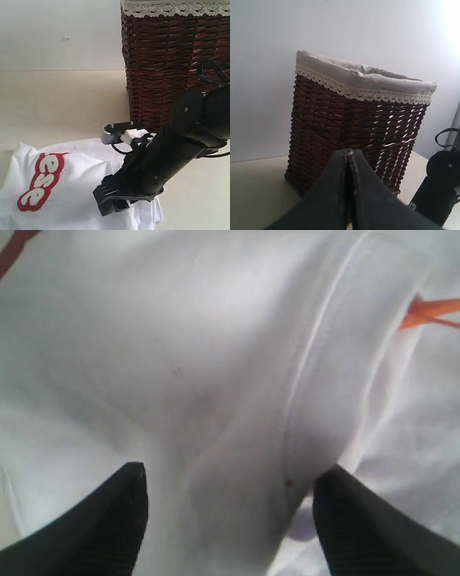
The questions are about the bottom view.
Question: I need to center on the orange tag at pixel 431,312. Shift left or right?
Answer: Hmm, right.

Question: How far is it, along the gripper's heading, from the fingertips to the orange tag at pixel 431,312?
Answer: Still 18mm.

